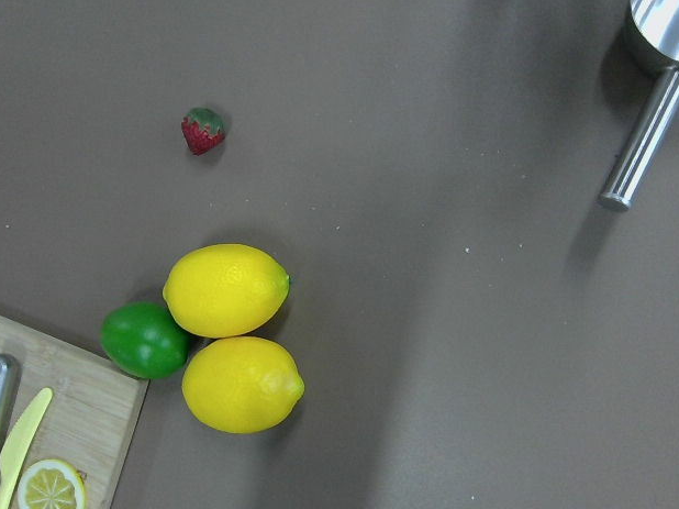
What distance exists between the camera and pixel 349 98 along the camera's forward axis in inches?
15.48

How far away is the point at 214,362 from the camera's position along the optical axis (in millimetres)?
344

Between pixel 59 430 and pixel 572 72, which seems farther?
pixel 59 430

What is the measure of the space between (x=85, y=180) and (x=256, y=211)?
157mm

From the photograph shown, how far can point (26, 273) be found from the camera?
43.9 centimetres

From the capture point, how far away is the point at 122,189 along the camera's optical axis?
426 millimetres

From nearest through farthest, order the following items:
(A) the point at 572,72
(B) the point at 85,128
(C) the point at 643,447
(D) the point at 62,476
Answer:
(C) the point at 643,447, (A) the point at 572,72, (D) the point at 62,476, (B) the point at 85,128

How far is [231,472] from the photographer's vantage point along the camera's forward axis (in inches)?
15.51

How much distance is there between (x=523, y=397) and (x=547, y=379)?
0.068ft

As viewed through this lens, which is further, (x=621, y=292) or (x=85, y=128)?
(x=85, y=128)

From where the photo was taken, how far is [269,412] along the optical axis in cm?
33.8

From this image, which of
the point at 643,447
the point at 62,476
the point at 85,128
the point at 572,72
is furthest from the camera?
the point at 85,128

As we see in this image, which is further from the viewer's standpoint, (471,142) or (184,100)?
(184,100)

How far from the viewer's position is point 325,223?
391 millimetres

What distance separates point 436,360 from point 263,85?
0.831ft

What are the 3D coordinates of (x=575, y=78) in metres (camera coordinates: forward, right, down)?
(0.362, 0.169, -0.126)

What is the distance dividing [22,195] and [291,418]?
305 millimetres

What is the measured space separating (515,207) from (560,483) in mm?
194

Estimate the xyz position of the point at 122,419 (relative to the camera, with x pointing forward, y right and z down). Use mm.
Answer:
(398, -169, 129)

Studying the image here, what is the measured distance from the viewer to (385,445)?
0.373 metres

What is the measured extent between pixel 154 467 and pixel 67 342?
12.7cm

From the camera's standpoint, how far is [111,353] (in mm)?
371

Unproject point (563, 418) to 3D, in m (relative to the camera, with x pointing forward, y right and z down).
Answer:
(0.351, 0.155, 0.113)
